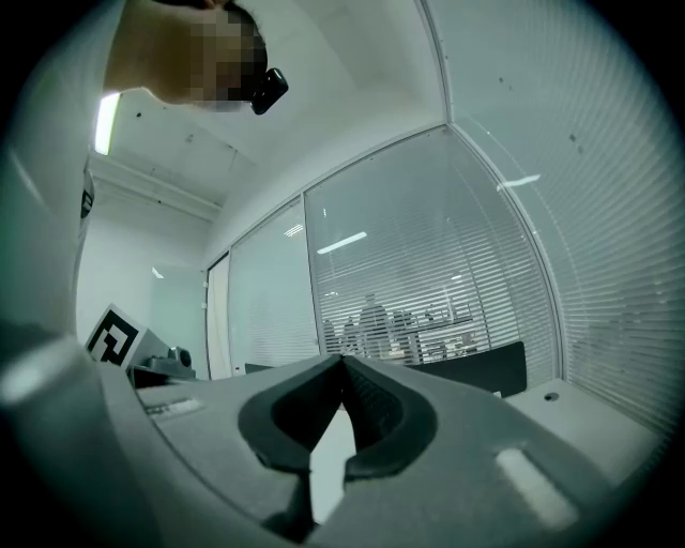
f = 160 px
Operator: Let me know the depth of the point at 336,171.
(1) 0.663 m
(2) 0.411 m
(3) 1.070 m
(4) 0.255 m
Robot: 3
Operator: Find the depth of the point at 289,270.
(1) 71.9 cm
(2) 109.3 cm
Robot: 2
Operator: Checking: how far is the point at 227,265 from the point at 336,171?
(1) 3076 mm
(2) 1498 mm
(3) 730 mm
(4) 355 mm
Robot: 2
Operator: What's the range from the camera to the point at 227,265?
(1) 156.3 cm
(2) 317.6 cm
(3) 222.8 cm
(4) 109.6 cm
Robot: 1
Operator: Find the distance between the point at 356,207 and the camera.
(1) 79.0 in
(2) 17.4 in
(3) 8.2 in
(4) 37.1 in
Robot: 4
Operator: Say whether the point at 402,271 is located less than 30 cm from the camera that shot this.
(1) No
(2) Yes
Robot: 1
